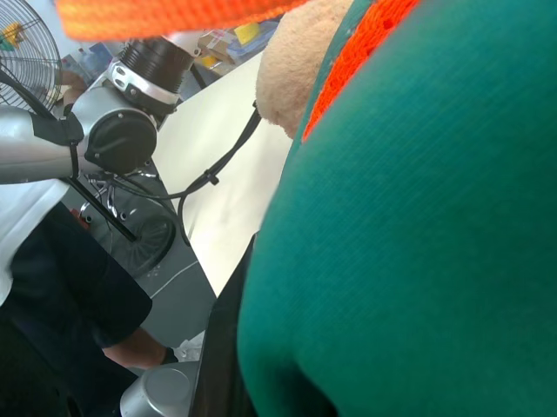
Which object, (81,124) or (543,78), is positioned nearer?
(543,78)

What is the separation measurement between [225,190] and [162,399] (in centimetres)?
23.9

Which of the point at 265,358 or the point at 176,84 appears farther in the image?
the point at 176,84

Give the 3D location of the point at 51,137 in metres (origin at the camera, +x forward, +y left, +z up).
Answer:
(0.281, 0.183, 0.058)

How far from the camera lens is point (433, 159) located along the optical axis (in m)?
0.048

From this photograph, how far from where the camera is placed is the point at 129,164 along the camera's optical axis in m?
0.314

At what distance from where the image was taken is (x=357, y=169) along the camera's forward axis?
5.2 cm

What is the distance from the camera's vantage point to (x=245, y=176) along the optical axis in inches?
16.46

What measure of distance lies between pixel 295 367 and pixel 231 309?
0.016m

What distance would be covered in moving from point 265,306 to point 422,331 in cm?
2.5

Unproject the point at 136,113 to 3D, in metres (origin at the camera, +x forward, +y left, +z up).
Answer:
(0.297, 0.120, 0.083)

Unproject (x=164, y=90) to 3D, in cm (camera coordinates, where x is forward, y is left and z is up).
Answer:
(30.7, 9.8, 10.6)

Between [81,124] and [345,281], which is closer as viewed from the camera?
[345,281]

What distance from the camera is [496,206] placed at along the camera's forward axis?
0.160ft

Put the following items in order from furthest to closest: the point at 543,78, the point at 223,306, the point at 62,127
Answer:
the point at 62,127, the point at 223,306, the point at 543,78

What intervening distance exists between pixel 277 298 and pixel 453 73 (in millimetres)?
43

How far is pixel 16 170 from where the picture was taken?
0.900 ft

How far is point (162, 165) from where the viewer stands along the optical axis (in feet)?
1.875

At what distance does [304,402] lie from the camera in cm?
6.0

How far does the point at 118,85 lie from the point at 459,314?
0.321 meters

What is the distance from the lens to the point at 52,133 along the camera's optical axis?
0.924 ft

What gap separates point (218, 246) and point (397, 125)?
1.044ft

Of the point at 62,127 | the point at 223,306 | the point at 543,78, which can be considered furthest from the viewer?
the point at 62,127
